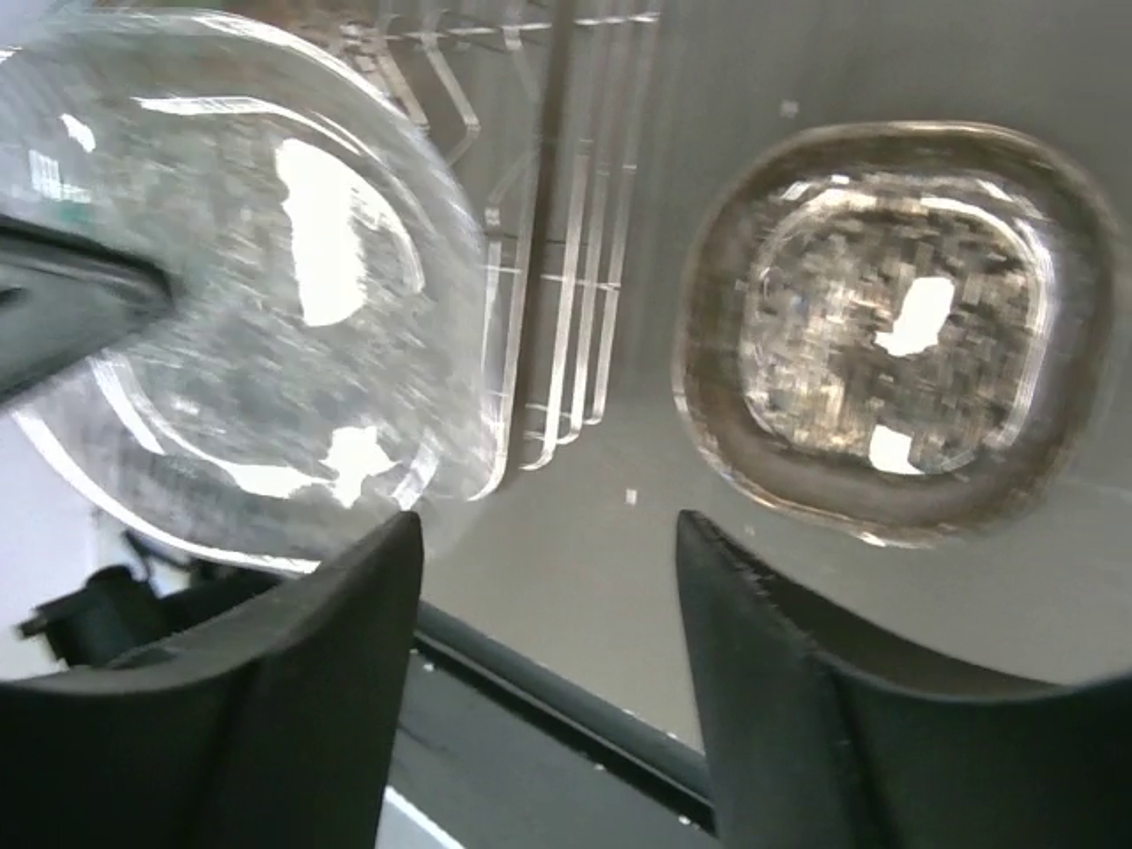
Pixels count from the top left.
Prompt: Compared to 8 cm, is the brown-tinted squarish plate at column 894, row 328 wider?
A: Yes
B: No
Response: A

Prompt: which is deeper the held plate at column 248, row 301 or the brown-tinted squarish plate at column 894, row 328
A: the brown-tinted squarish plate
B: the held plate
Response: A

